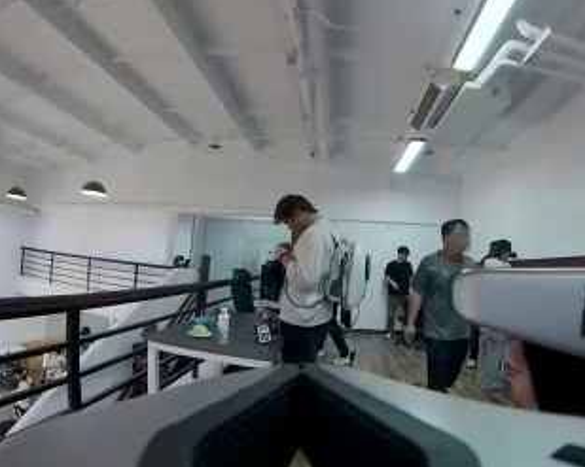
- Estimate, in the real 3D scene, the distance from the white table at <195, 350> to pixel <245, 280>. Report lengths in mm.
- approximately 1531 mm
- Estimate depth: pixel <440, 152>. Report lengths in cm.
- approximately 431.0 cm
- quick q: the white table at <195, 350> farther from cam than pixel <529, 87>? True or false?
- false
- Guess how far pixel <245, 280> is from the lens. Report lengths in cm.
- approximately 301.0 cm
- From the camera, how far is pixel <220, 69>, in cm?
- approximately 327.6 cm
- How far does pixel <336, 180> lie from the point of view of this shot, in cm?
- approximately 522.4 cm
